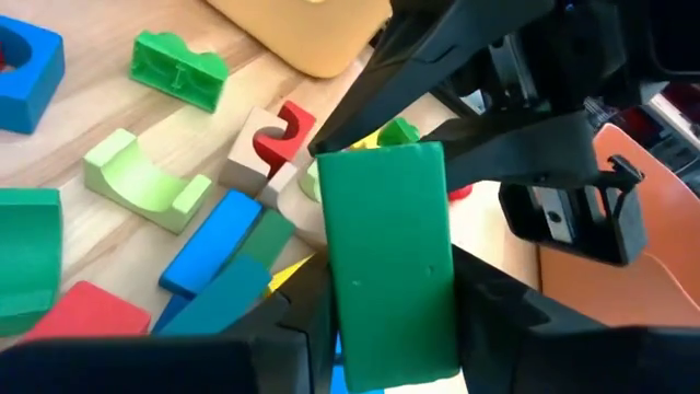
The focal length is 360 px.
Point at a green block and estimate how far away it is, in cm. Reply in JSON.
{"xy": [383, 184], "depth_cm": 8.3}
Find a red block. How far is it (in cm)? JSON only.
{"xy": [91, 313], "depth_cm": 12.9}
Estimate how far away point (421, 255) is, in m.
0.085
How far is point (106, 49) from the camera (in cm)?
26.5
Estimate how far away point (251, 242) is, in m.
0.226
